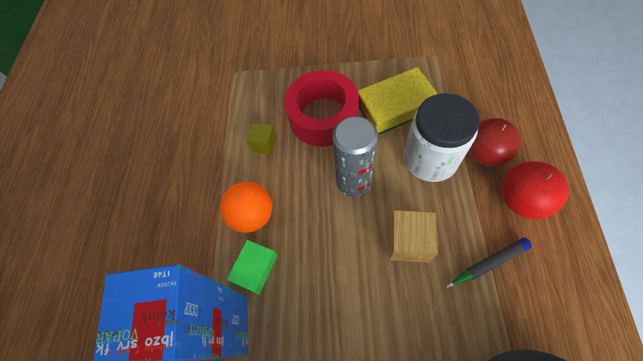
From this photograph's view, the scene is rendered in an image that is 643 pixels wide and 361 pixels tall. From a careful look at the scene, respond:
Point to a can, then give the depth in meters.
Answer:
(354, 155), 0.403 meters

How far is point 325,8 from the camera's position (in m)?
0.697

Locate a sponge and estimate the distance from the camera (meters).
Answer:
(395, 99), 0.546 meters

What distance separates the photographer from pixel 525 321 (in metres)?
0.434

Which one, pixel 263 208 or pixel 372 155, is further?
pixel 263 208

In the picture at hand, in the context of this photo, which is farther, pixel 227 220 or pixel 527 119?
pixel 527 119

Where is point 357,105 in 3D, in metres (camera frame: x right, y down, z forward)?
(0.053, -0.113, 0.531)

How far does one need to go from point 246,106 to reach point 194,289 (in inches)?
14.76

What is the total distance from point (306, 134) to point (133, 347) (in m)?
0.358

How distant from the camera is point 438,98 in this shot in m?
0.450

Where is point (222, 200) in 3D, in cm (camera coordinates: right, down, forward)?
(-13.4, 2.7, 47.4)

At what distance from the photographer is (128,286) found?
27.9 cm

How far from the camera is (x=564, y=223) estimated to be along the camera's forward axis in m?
0.481

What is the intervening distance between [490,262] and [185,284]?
0.366 m

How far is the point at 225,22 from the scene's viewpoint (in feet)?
2.298

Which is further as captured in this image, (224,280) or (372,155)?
(224,280)

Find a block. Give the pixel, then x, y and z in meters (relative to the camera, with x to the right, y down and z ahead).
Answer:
[261,138], at (-0.091, -0.064, 0.536)

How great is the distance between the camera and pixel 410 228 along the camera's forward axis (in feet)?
1.445

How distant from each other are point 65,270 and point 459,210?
56.9 cm

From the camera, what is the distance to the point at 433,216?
17.50 inches

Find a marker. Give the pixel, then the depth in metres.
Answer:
(493, 261), 0.451 metres
